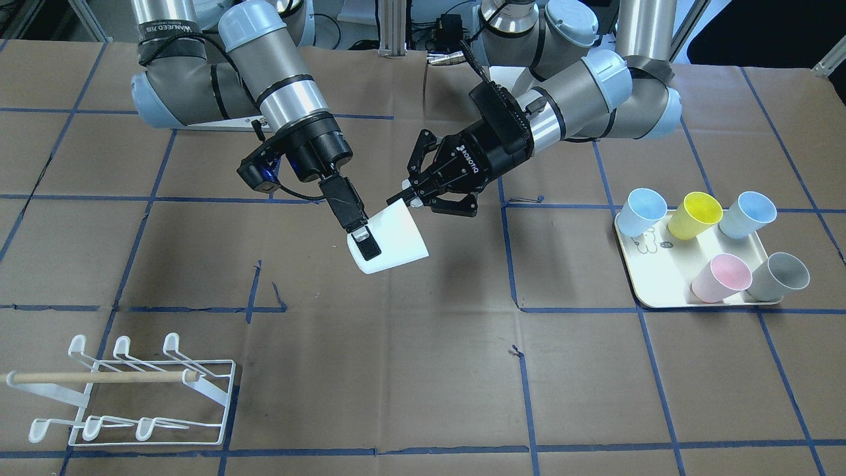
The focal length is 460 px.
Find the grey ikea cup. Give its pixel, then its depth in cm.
(781, 274), 88.0 cm
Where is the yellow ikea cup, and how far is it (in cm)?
(697, 211), 94.4 cm
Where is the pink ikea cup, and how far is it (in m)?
(726, 275), 0.877 m
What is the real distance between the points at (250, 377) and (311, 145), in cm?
44.7
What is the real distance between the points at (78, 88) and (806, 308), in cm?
165.4
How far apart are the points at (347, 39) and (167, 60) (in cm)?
183.0
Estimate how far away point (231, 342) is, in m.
0.81
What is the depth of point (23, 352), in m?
0.78
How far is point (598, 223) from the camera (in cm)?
97.5
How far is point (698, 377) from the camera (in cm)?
81.9
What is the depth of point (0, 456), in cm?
70.0
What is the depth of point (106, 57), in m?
1.15
